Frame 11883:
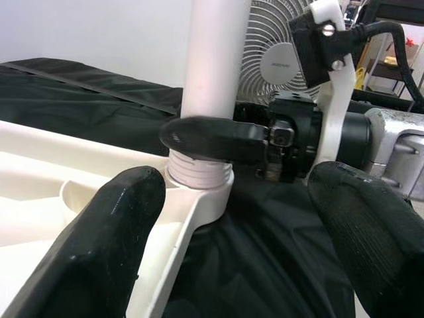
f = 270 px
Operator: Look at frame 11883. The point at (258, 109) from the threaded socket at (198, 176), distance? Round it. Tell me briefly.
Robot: It's about 7 cm.
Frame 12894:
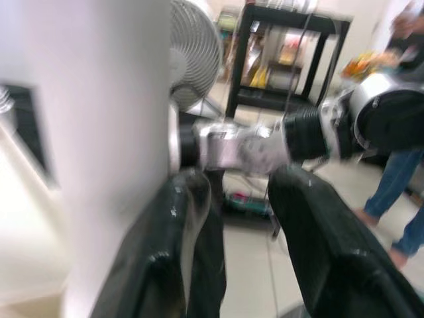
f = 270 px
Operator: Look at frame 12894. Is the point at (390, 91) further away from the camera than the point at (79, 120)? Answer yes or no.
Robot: yes
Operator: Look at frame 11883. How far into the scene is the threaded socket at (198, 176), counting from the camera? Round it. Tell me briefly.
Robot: Estimated at 20 cm.
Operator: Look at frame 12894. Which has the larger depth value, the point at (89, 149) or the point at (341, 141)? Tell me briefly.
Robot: The point at (341, 141), by depth.
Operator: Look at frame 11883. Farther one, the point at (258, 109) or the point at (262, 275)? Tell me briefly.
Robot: It would be the point at (258, 109).
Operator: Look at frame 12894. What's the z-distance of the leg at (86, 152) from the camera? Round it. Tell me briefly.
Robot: 8 cm.
